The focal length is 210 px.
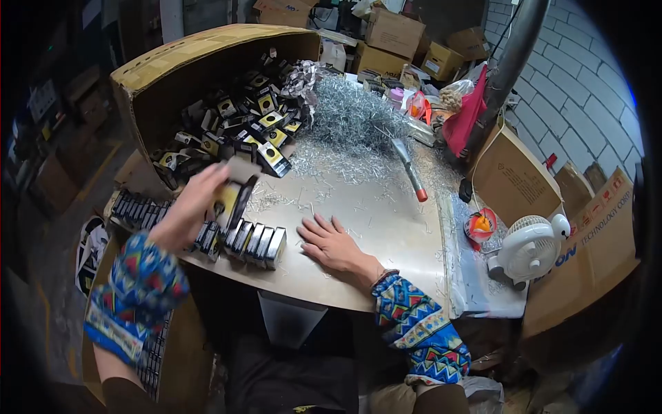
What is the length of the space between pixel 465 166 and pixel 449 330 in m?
0.665

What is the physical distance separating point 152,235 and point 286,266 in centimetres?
28.1

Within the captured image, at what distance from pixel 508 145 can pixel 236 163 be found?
0.848 m

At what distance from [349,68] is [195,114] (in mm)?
2121

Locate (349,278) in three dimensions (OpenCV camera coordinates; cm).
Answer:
(4.6, 14.1, 42.4)

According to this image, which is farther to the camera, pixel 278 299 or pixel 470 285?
pixel 470 285

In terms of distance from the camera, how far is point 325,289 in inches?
16.07

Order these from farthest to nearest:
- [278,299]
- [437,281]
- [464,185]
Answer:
1. [464,185]
2. [437,281]
3. [278,299]

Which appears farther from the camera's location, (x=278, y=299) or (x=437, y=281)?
(x=437, y=281)

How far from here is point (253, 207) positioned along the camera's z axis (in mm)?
486

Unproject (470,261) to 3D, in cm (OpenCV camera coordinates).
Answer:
(41.5, 15.0, 50.3)

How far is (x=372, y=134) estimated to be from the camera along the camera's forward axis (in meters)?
0.633

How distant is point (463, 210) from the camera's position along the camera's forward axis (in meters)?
0.608

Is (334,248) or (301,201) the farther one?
(301,201)

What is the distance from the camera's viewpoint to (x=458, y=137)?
0.575 meters

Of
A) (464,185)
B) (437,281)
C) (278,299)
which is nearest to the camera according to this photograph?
(278,299)

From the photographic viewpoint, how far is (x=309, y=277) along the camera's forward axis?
41.7 cm

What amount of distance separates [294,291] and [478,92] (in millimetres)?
770

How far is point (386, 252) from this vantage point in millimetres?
480

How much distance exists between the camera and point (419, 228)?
1.755 ft

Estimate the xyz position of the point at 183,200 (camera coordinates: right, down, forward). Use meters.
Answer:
(-0.178, -0.012, 0.218)

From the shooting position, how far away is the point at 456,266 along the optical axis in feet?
1.596

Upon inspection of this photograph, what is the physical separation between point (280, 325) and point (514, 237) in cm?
65.2
